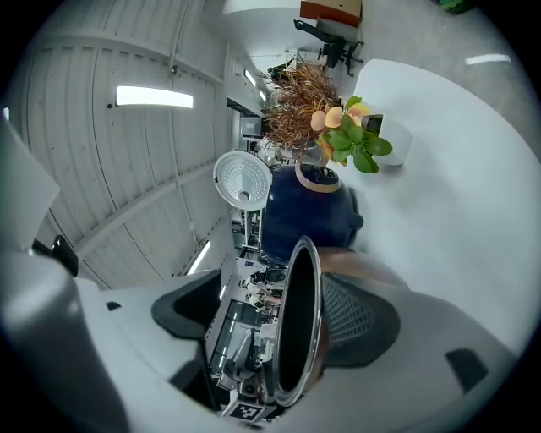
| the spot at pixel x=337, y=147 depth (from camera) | 0.15 metres |
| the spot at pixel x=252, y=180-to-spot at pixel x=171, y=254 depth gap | 1.62 metres |
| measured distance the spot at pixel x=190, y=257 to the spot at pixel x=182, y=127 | 2.85 metres |
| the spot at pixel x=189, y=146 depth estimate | 2.16 metres |
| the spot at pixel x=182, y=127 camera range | 1.79 metres |
